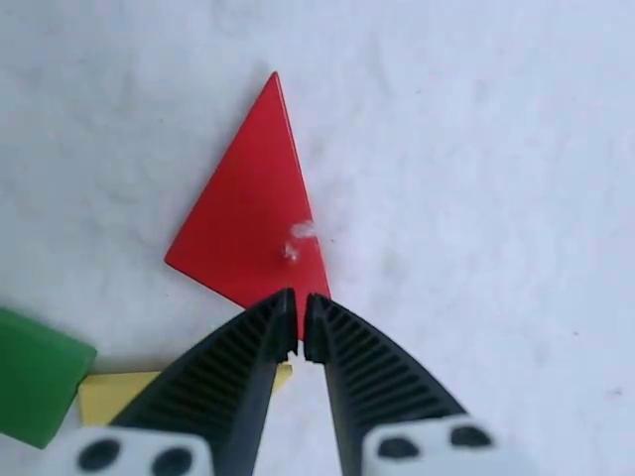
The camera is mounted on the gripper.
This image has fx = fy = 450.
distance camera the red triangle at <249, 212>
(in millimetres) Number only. 137
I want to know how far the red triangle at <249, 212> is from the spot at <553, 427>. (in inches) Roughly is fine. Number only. 5
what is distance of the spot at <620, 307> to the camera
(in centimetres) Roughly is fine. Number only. 15
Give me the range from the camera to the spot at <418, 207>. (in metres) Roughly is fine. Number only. 0.14
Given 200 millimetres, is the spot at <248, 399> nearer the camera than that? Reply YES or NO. YES.
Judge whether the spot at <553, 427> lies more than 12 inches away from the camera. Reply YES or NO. NO.
